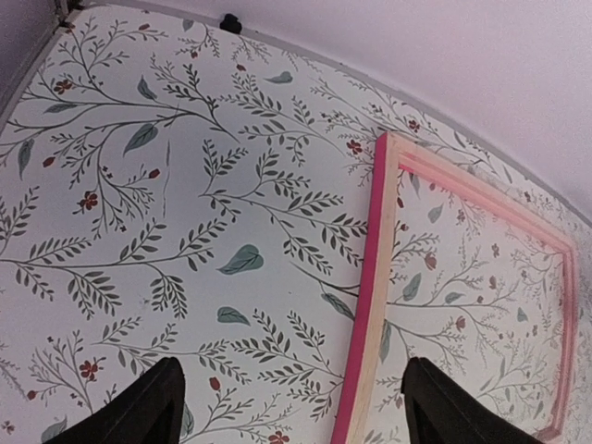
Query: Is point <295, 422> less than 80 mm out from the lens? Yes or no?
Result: No
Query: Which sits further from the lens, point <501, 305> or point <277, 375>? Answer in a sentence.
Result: Comparing point <501, 305> and point <277, 375>, the more distant object is point <501, 305>.
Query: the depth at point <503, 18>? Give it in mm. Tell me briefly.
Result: Point <503, 18> has a depth from the camera of 213 mm.
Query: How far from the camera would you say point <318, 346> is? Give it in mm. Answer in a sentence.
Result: The estimated depth of point <318, 346> from the camera is 218 mm.
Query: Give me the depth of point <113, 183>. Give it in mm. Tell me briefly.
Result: The depth at point <113, 183> is 196 mm.
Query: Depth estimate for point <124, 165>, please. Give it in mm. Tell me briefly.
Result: Point <124, 165> appears at a camera distance of 202 mm.
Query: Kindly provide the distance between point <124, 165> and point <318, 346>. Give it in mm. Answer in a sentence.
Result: Measured point to point, point <124, 165> and point <318, 346> are 193 mm apart.
